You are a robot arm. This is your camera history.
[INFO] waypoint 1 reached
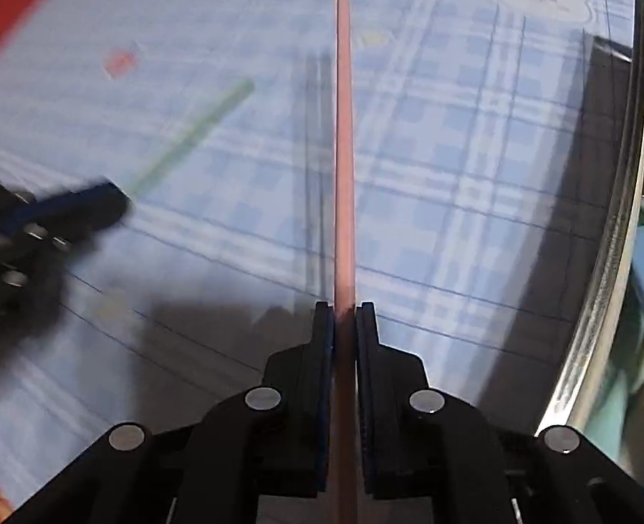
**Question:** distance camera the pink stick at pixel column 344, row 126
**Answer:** 161 mm

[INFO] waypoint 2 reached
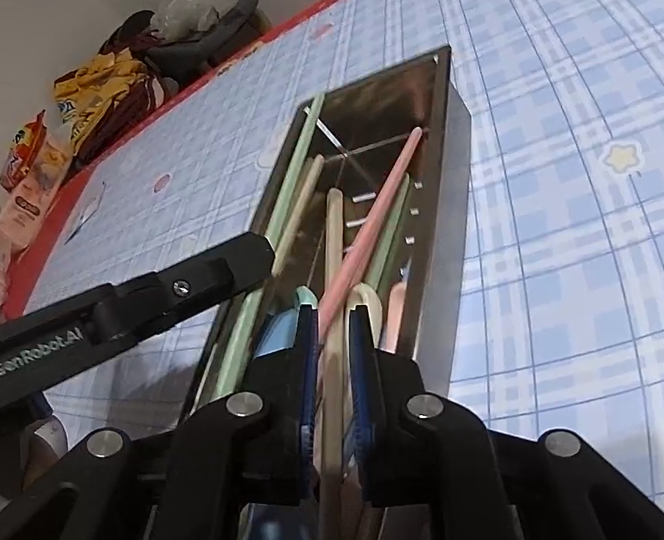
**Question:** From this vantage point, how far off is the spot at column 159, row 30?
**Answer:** 991 mm

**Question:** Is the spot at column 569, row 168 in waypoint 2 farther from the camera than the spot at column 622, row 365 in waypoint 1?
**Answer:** Yes

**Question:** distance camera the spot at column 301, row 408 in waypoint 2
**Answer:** 86 mm

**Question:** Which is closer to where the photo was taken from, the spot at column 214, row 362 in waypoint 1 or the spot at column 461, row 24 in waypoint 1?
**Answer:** The spot at column 214, row 362 in waypoint 1

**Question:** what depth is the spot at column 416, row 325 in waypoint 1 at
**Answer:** 159 mm

